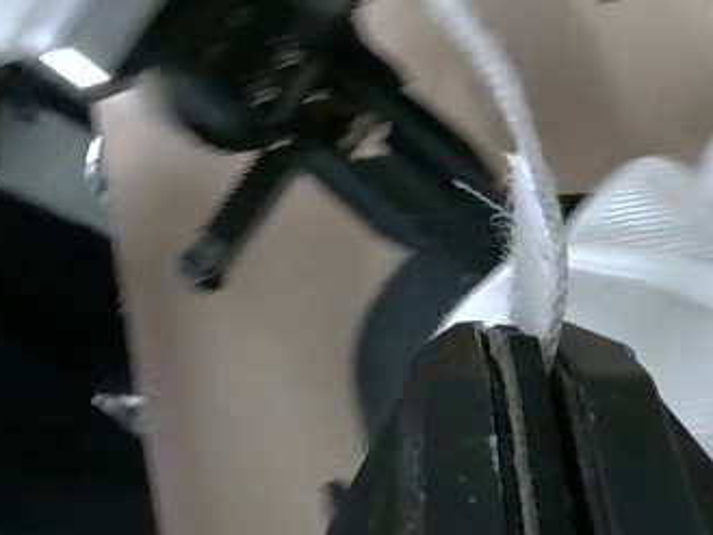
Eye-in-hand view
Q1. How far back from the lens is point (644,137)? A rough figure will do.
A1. 20 cm

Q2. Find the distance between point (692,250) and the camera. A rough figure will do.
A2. 13 cm

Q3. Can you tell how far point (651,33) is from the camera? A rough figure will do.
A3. 21 cm

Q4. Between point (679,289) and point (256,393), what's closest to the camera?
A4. point (679,289)

